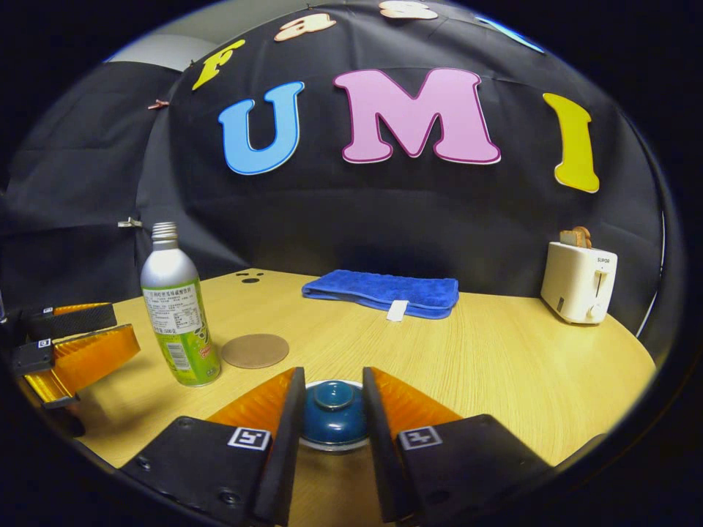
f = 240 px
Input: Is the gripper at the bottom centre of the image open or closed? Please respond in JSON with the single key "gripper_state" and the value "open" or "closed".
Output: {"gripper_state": "open"}
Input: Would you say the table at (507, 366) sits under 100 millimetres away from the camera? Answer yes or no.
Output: No
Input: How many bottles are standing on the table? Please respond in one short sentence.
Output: There is one bottle standing on the table.
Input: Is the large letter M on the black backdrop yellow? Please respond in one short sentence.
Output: No, the large letter M is pink.
